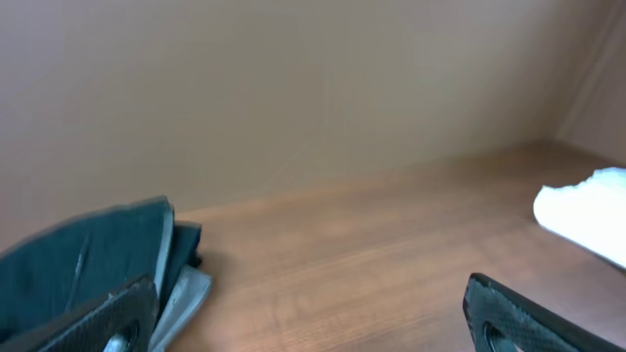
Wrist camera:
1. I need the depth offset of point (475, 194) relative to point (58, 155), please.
It's 16.0 cm farther away.
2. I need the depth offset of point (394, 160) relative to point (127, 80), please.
It's 27.0 cm farther away.
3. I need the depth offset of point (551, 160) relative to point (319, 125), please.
It's 15.6 cm farther away.
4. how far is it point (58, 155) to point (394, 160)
About 68.3 cm.
